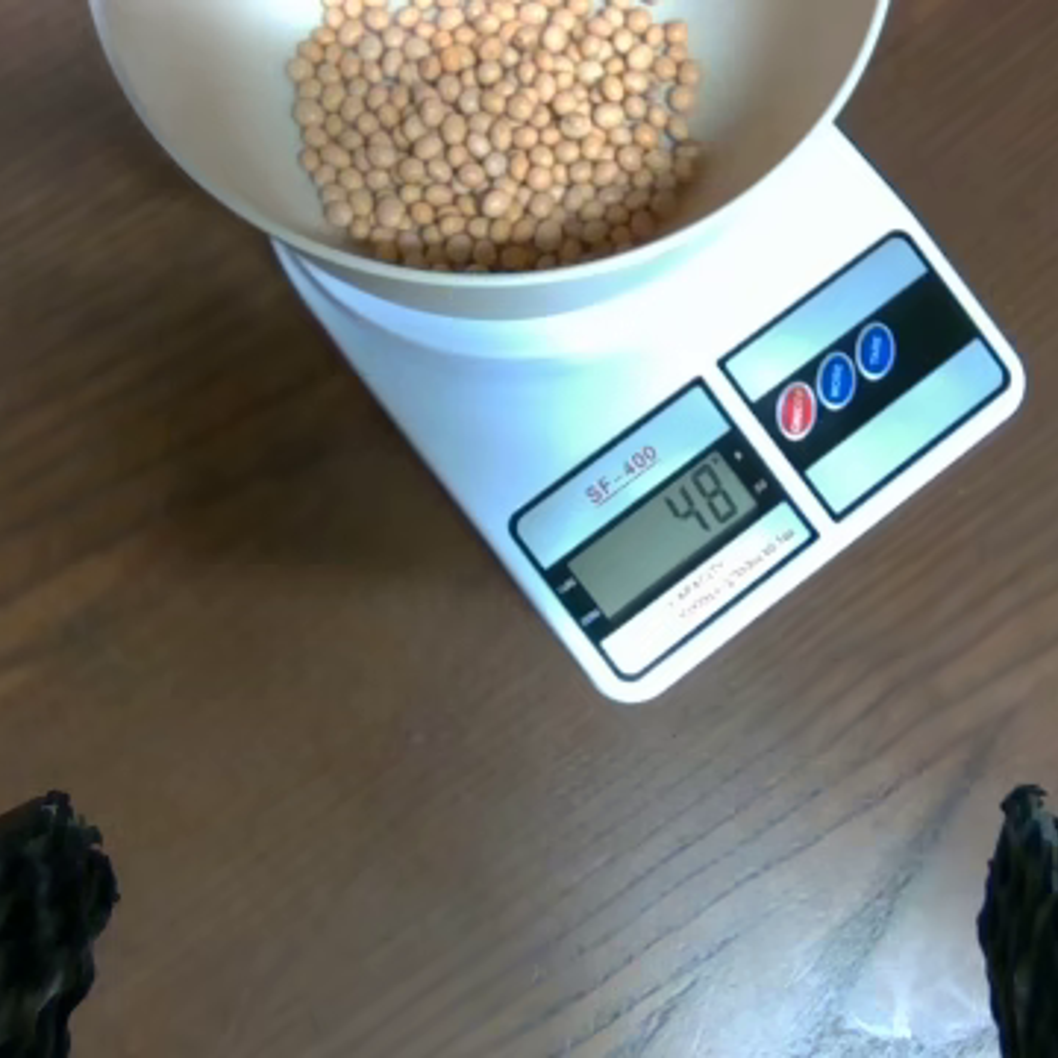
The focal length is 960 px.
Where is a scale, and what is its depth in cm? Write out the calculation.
Pixel: (700, 424)
Endpoints: (448, 487), (872, 166)
Span in the image = √((872 - 448)² + (487 - 166)²) = 532 px
True span ≈ 15.2 cm
Depth = focal length · true span / span in the image = 960 · 15.2 / 532 = 27.4 cm
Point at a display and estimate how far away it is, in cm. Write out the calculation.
Pixel: (700, 504)
Endpoints: (588, 590), (738, 477)
Span in the image = √((738 - 588)² + (590 - 477)²) = 188 px
True span ≈ 5.1 cm
Depth = focal length · true span / span in the image = 960 · 5.1 / 188 = 26.0 cm
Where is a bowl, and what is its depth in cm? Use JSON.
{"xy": [198, 54], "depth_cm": 22.4}
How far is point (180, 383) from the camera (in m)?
0.28
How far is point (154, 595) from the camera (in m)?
0.27
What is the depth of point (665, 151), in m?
0.25
